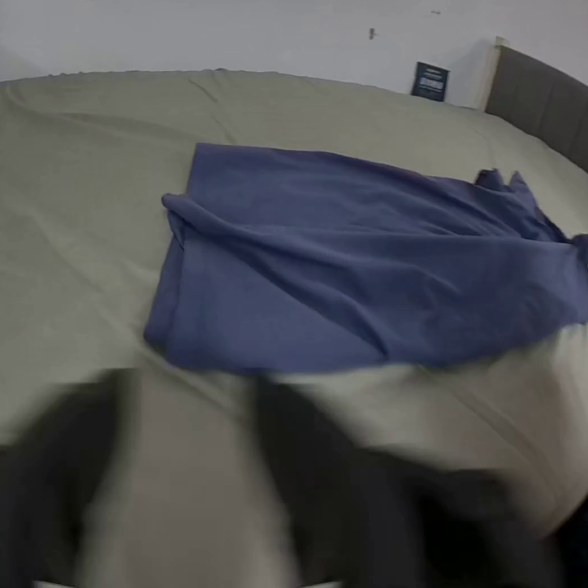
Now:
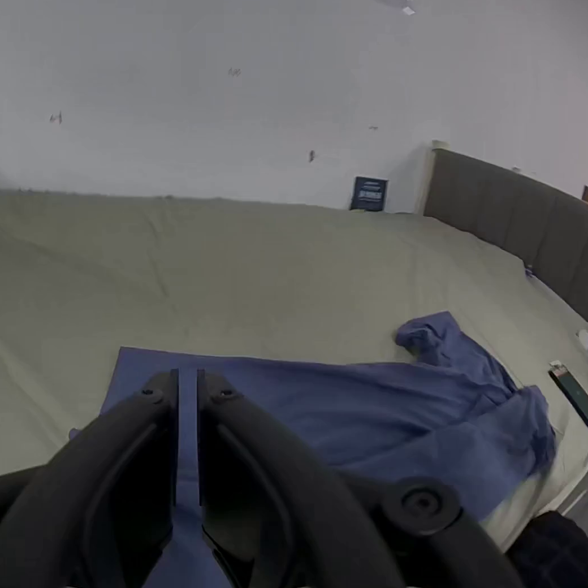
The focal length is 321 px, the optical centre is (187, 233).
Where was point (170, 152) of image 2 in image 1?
[216, 24]
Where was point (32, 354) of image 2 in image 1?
[78, 218]
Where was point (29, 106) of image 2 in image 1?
out of view
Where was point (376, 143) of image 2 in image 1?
[438, 29]
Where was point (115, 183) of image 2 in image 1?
[156, 59]
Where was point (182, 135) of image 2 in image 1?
[229, 5]
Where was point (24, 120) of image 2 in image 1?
[50, 4]
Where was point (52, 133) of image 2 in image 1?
[82, 13]
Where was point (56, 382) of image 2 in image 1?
[112, 247]
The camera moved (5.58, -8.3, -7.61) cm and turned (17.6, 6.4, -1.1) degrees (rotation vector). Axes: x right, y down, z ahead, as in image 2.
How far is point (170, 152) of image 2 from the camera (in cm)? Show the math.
Match in image 1: (216, 24)
Lens distortion: too large to triangulate
Depth by eye ≈ 115.7 cm
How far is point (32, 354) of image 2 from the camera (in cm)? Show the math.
Match in image 1: (78, 218)
Lens distortion: too large to triangulate
Depth by eye ≈ 37.7 cm
